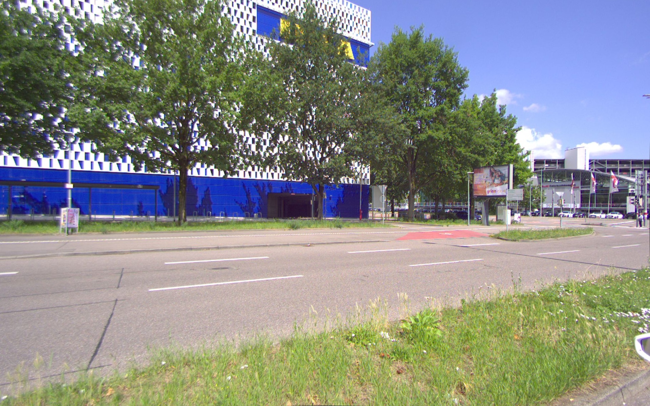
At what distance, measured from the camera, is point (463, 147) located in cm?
3285

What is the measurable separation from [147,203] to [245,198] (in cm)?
1004

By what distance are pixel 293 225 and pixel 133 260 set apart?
12.7 meters

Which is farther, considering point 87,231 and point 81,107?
point 81,107

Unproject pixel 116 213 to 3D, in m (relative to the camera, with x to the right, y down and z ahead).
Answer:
(-19.91, 0.73, 31.50)

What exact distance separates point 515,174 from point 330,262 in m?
37.4

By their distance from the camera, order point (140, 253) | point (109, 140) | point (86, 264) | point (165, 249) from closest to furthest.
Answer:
point (86, 264) < point (140, 253) < point (165, 249) < point (109, 140)

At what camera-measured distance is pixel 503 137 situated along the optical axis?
4012 cm

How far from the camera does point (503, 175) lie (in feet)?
96.3

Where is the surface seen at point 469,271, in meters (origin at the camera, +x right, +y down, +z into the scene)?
(3.27, 1.47, 7.72)

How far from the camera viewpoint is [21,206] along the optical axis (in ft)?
91.0

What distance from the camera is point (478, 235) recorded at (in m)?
20.3

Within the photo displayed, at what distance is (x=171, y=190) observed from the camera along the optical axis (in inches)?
1343

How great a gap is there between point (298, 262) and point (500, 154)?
118 ft

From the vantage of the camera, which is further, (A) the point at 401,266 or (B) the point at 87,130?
(B) the point at 87,130

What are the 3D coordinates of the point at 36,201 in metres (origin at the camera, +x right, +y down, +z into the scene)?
(-24.66, -0.35, 28.26)

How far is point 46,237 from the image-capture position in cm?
1364

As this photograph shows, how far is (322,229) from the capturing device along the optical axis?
2054cm

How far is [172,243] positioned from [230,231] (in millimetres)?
5182

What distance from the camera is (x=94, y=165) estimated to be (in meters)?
30.4

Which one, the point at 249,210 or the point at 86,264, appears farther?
the point at 249,210

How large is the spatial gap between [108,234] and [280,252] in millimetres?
9169

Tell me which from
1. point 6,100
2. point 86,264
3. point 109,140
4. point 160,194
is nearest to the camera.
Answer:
point 86,264
